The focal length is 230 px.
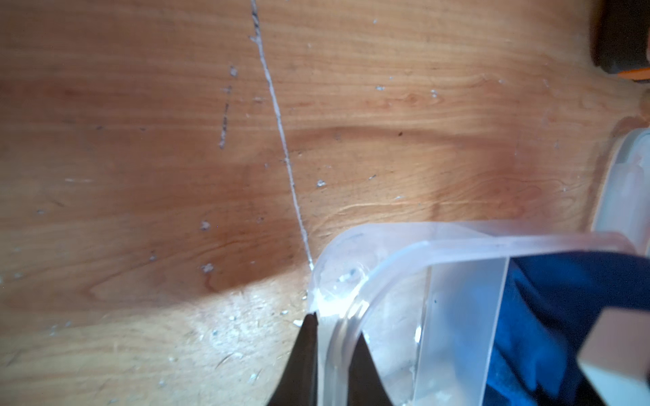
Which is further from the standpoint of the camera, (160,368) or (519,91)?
(519,91)

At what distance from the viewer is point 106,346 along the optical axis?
91 millimetres

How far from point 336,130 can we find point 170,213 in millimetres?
81

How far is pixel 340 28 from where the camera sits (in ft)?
0.350

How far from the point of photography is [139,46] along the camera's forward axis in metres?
0.081

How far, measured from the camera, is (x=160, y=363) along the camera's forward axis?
3.92 inches

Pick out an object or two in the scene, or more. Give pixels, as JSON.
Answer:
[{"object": "inner divider", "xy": [464, 316]}]

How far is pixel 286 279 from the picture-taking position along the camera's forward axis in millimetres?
115

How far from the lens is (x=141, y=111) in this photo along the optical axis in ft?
0.277

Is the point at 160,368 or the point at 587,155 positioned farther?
the point at 587,155

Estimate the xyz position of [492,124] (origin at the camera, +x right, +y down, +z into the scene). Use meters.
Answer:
(0.111, -0.046, 0.154)

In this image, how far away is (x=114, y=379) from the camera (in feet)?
0.308

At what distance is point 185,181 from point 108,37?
0.051 m

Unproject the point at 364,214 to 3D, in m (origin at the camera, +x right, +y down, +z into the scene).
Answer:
(0.020, 0.009, 0.127)

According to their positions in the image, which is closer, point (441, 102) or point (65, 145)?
point (65, 145)

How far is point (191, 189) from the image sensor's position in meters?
0.094

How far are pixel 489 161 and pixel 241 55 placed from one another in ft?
0.538

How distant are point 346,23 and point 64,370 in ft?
0.587
